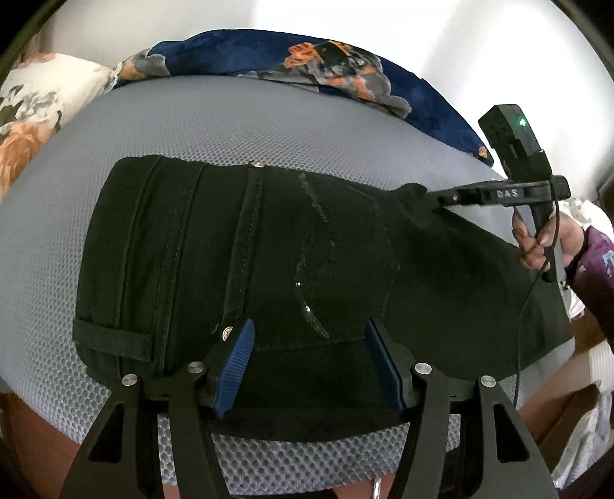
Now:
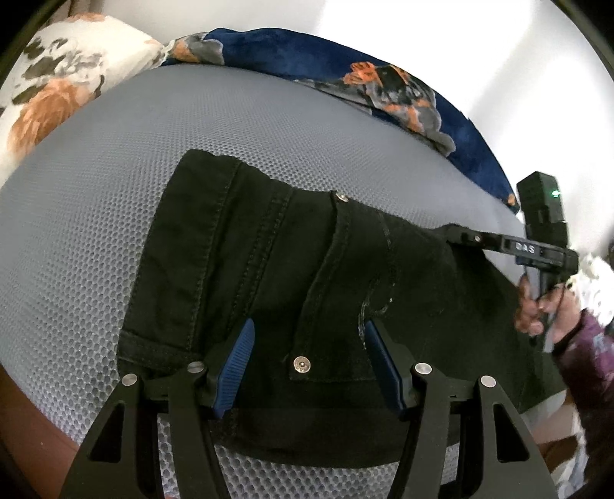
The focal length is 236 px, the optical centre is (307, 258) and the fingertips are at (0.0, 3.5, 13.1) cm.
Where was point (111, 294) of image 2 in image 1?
[74, 294]
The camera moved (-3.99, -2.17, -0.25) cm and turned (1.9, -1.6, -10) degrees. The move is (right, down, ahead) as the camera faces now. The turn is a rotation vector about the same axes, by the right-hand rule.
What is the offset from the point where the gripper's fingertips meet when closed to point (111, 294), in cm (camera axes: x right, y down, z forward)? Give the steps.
Same point in image 1: (74, 294)
Lens distortion: too large to triangulate
Depth by eye ~ 11.2 cm
Right of the camera ~ -12.7 cm
Down from the camera ~ 2.3 cm
From the fingertips = (right, down, depth) - fingertips = (-12.7, 2.3, 11.2) - (0.0, 3.5, 13.1) = (-12.7, -1.2, -1.9) cm
If I closed now, would that point be between the fingertips? no
